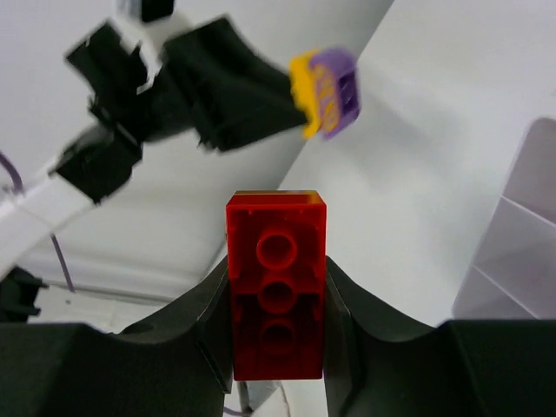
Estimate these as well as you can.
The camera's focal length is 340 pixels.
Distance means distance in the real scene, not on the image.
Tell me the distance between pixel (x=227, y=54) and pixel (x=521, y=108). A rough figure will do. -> 11 in
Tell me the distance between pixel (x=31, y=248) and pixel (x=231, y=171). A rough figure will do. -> 18 in
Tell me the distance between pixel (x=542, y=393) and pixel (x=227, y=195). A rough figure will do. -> 32 in
